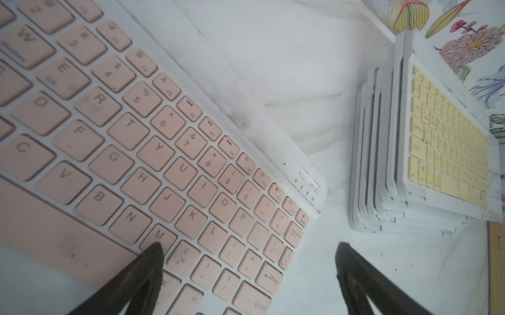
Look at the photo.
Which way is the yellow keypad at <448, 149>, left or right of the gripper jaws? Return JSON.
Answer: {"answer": "right"}
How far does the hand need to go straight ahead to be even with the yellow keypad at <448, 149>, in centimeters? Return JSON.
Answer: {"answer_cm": 10.6}
